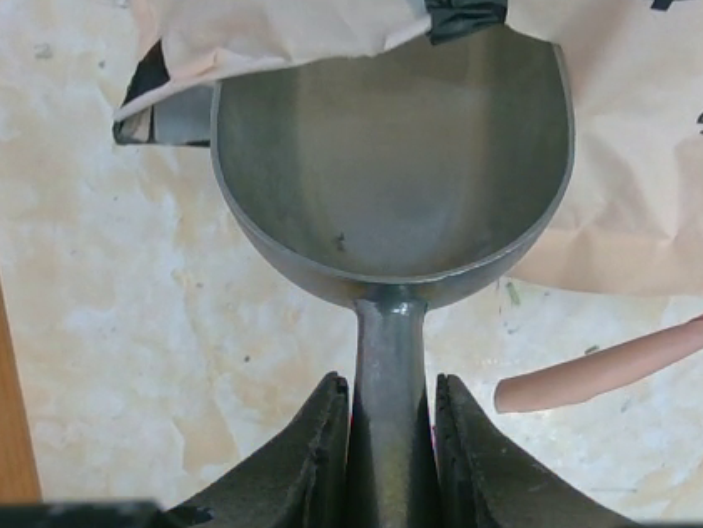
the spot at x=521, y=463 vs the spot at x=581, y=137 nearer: The spot at x=521, y=463.
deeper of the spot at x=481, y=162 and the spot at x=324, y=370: The spot at x=324, y=370.
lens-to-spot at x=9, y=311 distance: 0.31 meters.
